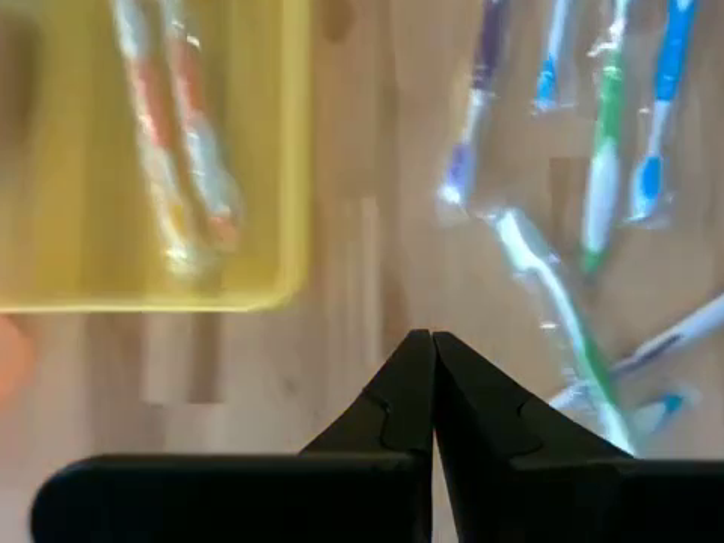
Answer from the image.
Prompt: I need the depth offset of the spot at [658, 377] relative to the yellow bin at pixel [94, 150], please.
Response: -5.1 centimetres

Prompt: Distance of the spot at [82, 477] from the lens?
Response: 3.5 centimetres

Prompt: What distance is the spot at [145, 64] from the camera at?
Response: 29.2 centimetres

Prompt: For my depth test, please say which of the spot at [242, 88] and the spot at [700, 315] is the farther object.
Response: The spot at [242, 88]

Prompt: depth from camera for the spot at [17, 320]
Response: 29.0 centimetres

